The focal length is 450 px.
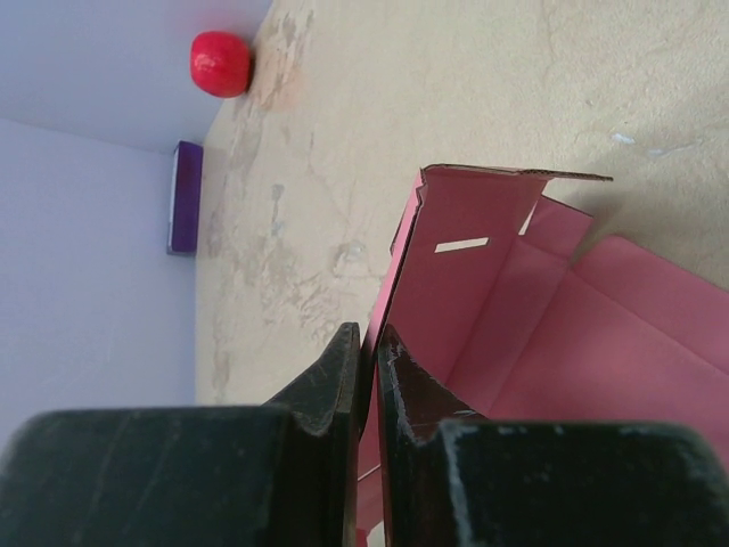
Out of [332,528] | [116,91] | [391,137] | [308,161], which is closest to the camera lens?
[332,528]

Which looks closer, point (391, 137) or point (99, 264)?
point (391, 137)

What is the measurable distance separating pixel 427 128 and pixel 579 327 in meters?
0.150

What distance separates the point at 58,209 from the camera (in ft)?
2.254

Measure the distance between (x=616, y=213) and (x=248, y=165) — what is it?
464mm

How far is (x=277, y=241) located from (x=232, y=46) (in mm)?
265

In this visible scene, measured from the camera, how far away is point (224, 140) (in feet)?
2.130

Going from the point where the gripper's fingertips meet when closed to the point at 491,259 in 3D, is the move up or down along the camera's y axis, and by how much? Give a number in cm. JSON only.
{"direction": "up", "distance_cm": 2.6}

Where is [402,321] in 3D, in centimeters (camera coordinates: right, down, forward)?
(1.0, 1.5, 15.8)

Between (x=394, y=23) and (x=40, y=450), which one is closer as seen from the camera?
(x=40, y=450)

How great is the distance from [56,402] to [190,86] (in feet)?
1.612

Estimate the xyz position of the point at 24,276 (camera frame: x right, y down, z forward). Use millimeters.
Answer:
(-507, -6, 642)

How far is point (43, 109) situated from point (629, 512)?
2.834ft

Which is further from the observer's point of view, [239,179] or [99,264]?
[99,264]

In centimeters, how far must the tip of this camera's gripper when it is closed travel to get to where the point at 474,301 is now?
5.8

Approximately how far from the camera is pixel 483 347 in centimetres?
20.2

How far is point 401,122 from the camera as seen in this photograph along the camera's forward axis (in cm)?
28.9

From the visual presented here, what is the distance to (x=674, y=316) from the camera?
0.485 feet

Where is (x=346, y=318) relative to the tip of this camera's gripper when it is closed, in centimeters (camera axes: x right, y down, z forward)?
(-1.8, 1.0, 17.8)

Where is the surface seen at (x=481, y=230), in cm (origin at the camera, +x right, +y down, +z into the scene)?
(3.8, -1.8, 15.9)

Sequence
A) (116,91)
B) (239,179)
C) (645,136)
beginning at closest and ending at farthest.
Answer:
1. (645,136)
2. (239,179)
3. (116,91)

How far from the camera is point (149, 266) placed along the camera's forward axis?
74.0 centimetres

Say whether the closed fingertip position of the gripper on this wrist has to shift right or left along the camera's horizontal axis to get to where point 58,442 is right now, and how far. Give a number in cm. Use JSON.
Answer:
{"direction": "left", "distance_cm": 2.1}

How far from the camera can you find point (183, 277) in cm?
76.5

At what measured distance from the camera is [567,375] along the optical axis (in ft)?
0.583

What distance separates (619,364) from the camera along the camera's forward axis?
16.2 cm

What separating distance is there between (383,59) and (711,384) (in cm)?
27.3
